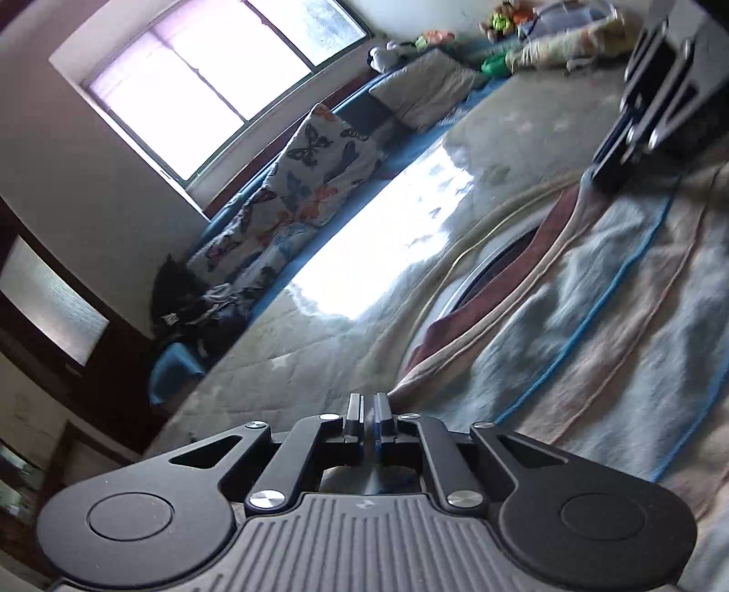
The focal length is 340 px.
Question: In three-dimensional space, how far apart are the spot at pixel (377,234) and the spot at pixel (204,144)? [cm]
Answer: Around 253.1 cm, point to point.

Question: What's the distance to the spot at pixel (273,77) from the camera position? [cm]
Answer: I'd say 210.2 cm.

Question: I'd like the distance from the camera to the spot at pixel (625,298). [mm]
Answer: Somewhere near 122 mm.

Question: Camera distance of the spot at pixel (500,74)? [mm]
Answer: 1374 mm from the camera.

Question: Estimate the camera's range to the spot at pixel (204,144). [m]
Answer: Depth: 2.122 m.

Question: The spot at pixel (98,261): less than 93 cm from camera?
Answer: Nope

